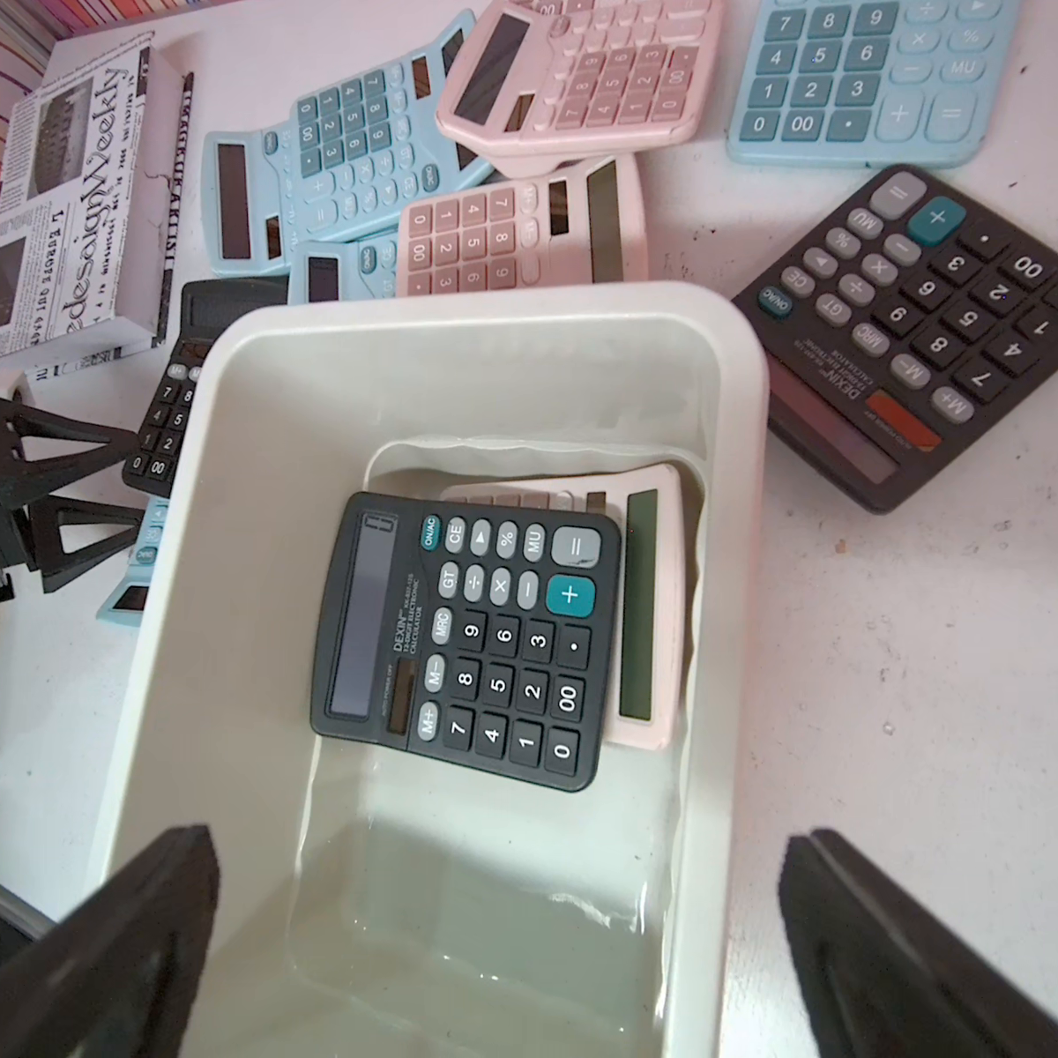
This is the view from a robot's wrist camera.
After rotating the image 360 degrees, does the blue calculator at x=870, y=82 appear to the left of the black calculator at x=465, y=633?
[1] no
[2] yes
[1]
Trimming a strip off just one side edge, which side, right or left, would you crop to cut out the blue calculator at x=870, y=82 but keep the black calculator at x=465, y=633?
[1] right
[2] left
[1]
